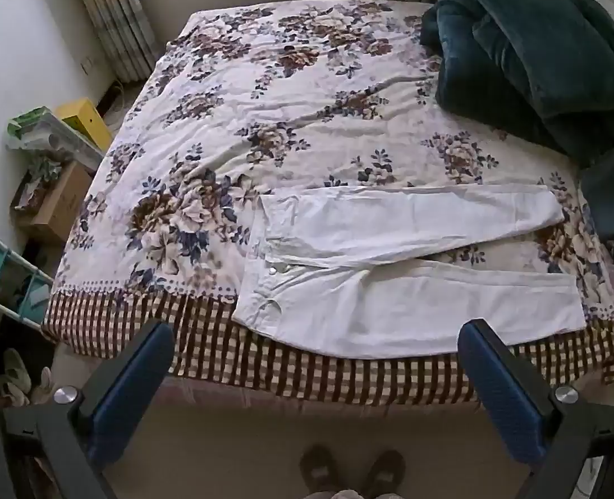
The depth of the spot at pixel (385, 425) is 106.1 centimetres.
The distance separating the spot at pixel (138, 101) and the spot at pixel (385, 425) is roughly 161.9 centimetres.
A straight line from the spot at pixel (78, 370) to the spot at pixel (434, 46) would be 205.9 centimetres long.
The depth of the spot at pixel (45, 100) is 149.1 centimetres.
The spot at pixel (42, 63) and the spot at pixel (45, 100) are 23.8 centimetres apart.
In camera coordinates, the spot at pixel (122, 201) has a depth of 98.8 centimetres.
Comparing the spot at pixel (434, 46) with the spot at pixel (42, 63), the object at greater depth is the spot at pixel (42, 63).
